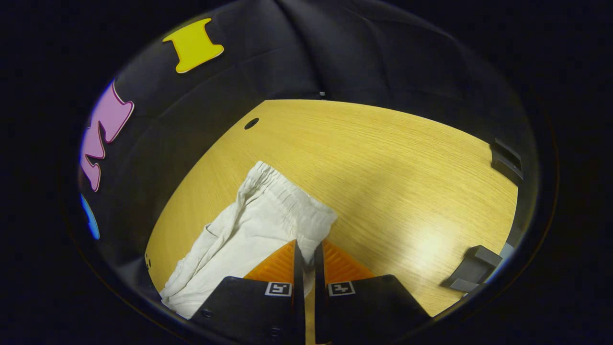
The distance between the lens and the surface at x=377, y=232 is 14.4 centimeters.
Between the surface at x=351, y=218 and the table at x=383, y=158, the one more in the foreground is the surface at x=351, y=218.
With the surface at x=190, y=215 set to zero depth, the surface at x=285, y=63 sits at 21.1 centimeters.
Of the two, the surface at x=382, y=233 and the surface at x=360, y=106, the one nearest the camera is the surface at x=382, y=233.
The z-distance from the camera to the surface at x=341, y=87 is 61.7 centimeters.
